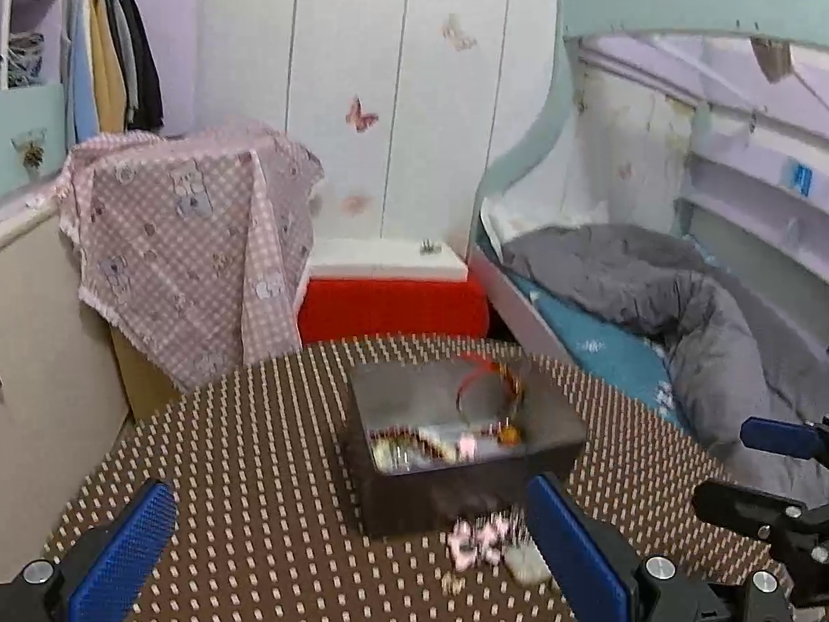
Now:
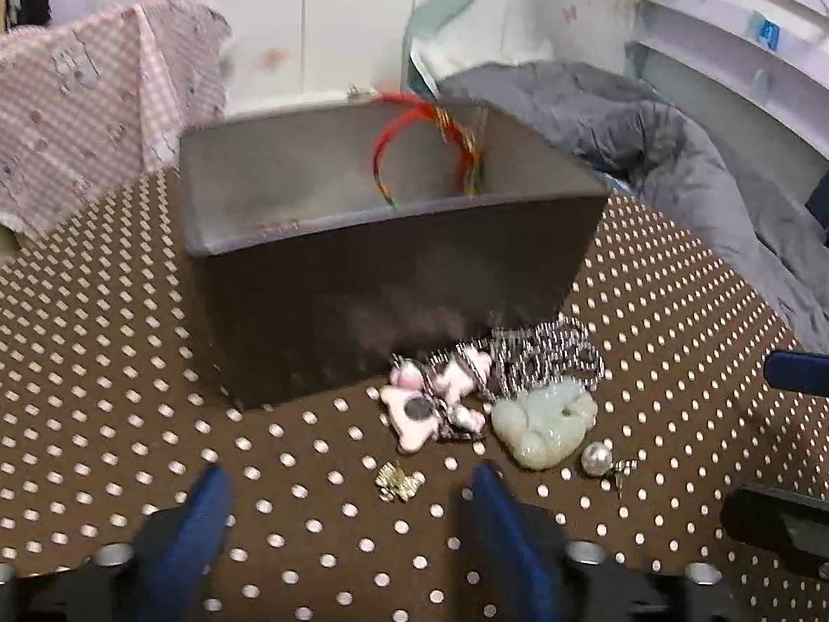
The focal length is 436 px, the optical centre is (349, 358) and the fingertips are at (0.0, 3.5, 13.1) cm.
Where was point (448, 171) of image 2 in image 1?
[501, 397]
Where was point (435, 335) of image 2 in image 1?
[479, 507]
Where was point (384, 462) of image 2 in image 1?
[445, 574]
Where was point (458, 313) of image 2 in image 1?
[493, 497]
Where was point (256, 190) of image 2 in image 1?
[386, 406]
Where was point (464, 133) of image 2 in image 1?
[515, 378]
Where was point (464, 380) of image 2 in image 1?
[492, 535]
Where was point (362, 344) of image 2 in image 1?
[440, 511]
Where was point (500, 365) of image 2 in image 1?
[513, 527]
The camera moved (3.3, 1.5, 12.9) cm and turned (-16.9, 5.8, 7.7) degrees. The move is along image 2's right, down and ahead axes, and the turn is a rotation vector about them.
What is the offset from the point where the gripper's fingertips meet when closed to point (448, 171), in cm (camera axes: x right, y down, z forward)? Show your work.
In image 1: (501, 397)
Lens distortion: too large to triangulate
Estimated depth: about 20.6 cm
Right of the camera: about 5.1 cm
Down from the camera: about -9.6 cm
Offset = (right, down, depth) - fingertips = (5.1, -9.6, 20.6) - (0.0, 3.5, 13.1) = (5.1, -13.1, 7.5) cm
Would closing now pinch that exact spot? no
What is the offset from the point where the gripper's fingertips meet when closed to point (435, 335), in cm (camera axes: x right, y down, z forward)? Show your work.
In image 1: (479, 507)
Lens distortion: too large to triangulate
Estimated depth: about 14.9 cm
Right of the camera = (x - centre x) * depth / focal length = (435 - 349) * 14.9 / 436 = 2.9 cm
Down from the camera = (y - centre y) * depth / focal length = (335 - 358) * 14.9 / 436 = -0.8 cm
Offset = (right, down, depth) - fingertips = (2.9, -0.8, 14.9) - (0.0, 3.5, 13.1) = (2.9, -4.3, 1.8) cm
Would closing now pinch that exact spot? no
